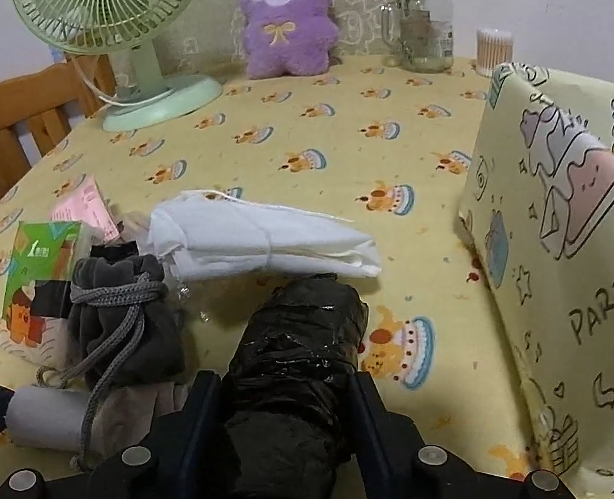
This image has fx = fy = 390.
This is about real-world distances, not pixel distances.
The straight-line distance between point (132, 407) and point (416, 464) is 103 millimeters.
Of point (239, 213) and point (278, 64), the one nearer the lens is point (239, 213).
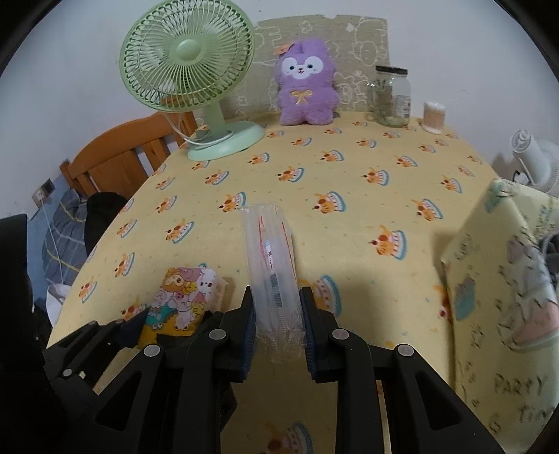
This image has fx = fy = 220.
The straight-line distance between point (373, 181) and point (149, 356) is 279 millimeters.
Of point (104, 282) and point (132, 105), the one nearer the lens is point (104, 282).
